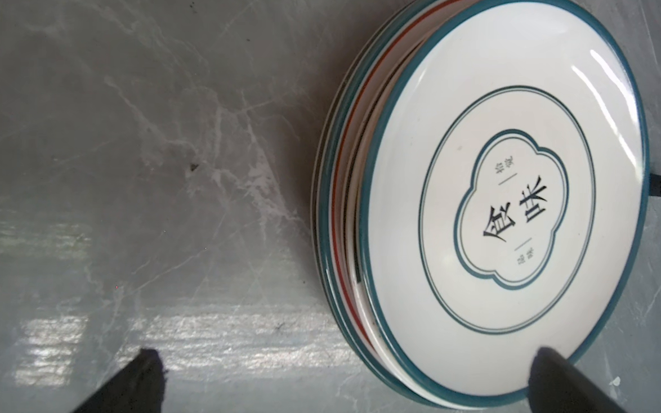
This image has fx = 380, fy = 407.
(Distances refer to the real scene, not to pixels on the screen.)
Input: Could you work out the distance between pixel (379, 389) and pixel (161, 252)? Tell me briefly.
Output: Somewhere around 132 mm.
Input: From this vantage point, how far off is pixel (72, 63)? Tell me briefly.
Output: Its depth is about 137 mm.
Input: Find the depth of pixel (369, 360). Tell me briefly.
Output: Around 170 mm.
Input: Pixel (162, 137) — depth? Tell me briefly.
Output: Estimated at 152 mm.
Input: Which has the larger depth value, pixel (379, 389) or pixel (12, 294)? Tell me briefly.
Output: Pixel (379, 389) sits farther back.
